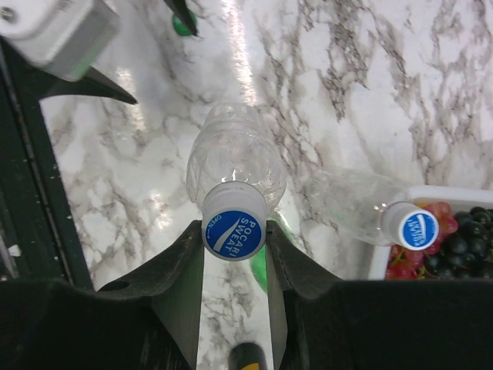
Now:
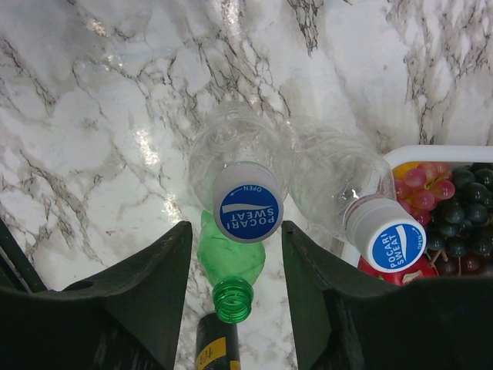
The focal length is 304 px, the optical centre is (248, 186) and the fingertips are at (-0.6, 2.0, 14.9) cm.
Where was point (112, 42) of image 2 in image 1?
[196, 105]
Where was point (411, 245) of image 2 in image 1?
[428, 229]
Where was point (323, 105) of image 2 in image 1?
[349, 159]
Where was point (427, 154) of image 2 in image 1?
[433, 193]
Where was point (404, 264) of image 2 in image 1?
[424, 243]
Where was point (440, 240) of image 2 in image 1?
[449, 270]
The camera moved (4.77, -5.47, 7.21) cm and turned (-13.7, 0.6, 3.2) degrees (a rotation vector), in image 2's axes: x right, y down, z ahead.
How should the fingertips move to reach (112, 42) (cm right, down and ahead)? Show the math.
Match in image 1: (196, 105)
Lens distortion: small
Corrected for the turn = (196, 105) rotated by (13.7, -0.6, -3.2) degrees = (180, 24)
Parallax in x = 180 - 112 = 68 px
Pixels from centre = 180 - 248 = -68 px
Depth = (focal length * move right - pixels from centre * move ahead) / parallax = (304 * 4.77 - (-68) * 7.21) / 68 = (1450.08 - (-490.28)) / 68 = 1940.36 / 68 = 28.5 cm
Right of the camera ≈ -12.9 cm
Down from the camera ≈ -13.7 cm
From the fingertips = (right, down, depth) - fingertips = (-12.9, -13.7, 28.5) - (-0.6, 2.0, 14.9) = (-12.3, -15.7, 13.6) cm
Between the fingers? no
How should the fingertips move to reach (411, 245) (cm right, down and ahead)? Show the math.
Match in image 1: (428, 229)
Lens distortion: small
Corrected for the turn = (428, 229) rotated by (13.7, -0.6, -3.2) degrees = (424, 146)
Parallax in y = 146 - 245 = -99 px
Pixels from centre = 146 - 186 = -40 px
Depth = (focal length * move down - pixels from centre * move ahead) / parallax = (304 * (-5.47) - (-40) * 7.21) / (-99) = (-1662.88 - (-288.4)) / (-99) = -1374.48 / (-99) = 13.9 cm
Right of the camera = (x - centre x) * depth / focal length = (411 - 248) * 13.9 / 304 = 7.5 cm
Down from the camera = (y - centre y) * depth / focal length = (245 - 186) * 13.9 / 304 = 2.7 cm
From the fingertips = (right, down, depth) - fingertips = (7.5, 2.7, 13.9) - (-0.6, 2.0, 14.9) = (8.1, 0.7, -1.0) cm
Between the fingers? no
